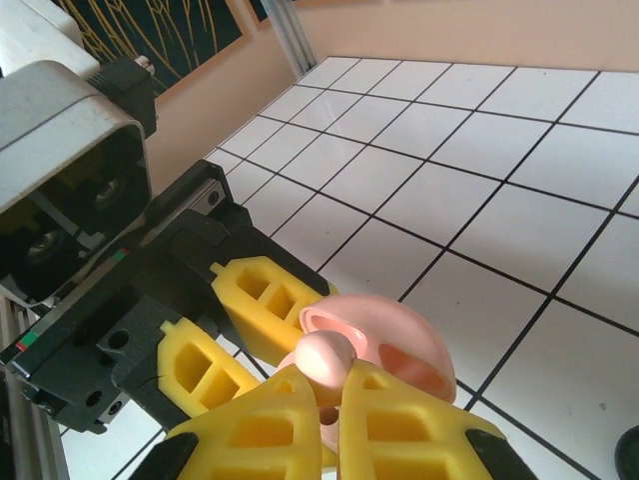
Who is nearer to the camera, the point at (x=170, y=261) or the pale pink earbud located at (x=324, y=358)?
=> the pale pink earbud located at (x=324, y=358)
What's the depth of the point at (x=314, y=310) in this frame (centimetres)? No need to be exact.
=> 11 centimetres
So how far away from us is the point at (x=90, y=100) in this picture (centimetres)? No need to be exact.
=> 8 centimetres
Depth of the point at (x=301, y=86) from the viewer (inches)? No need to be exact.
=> 30 inches
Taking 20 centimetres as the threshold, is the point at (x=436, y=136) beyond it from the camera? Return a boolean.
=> true
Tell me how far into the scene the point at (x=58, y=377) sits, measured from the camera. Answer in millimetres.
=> 116 millimetres
